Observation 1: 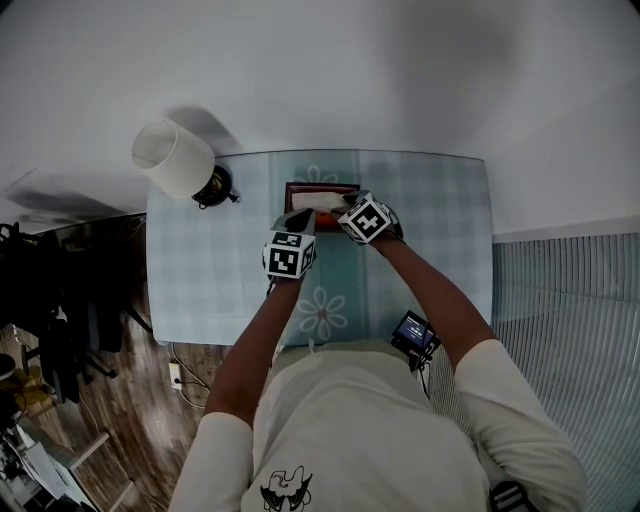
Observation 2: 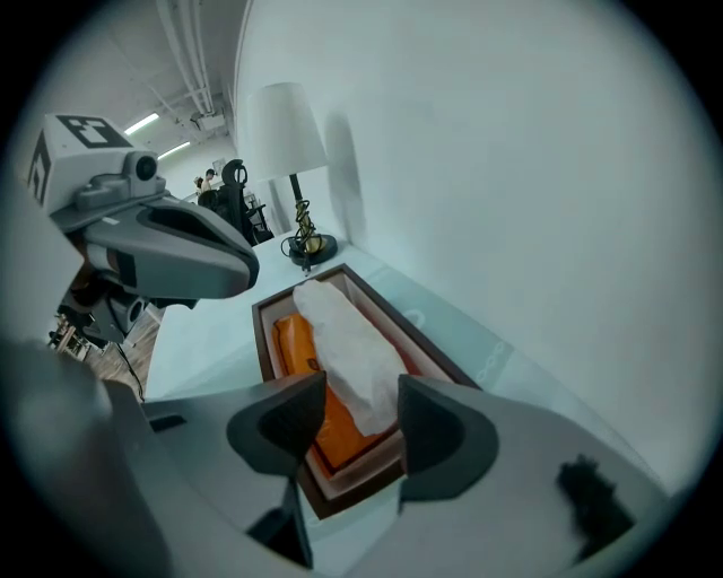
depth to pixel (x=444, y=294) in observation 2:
27.8 cm.
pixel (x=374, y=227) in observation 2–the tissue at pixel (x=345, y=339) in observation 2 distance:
28.5 cm.
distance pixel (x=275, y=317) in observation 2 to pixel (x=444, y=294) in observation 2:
26.1 cm.
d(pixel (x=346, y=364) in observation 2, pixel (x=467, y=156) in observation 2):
24.6 cm.
